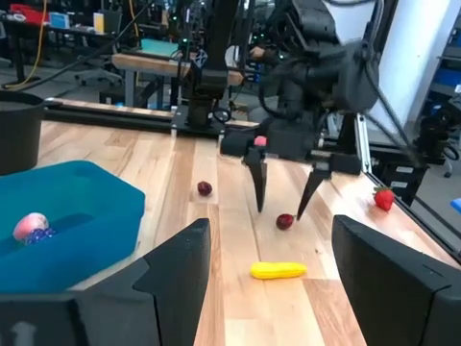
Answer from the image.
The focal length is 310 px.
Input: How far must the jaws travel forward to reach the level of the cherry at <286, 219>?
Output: 28.9 cm
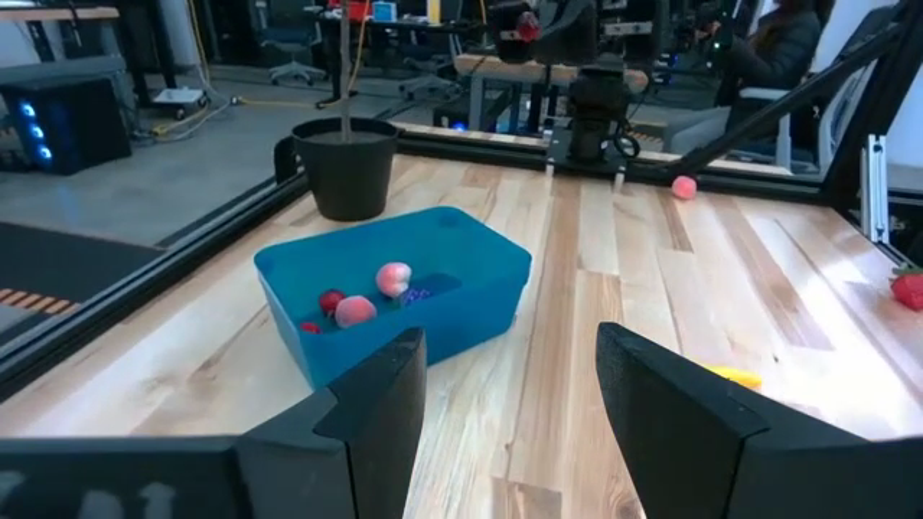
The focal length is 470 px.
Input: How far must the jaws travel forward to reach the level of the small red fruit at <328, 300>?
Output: 26.1 cm
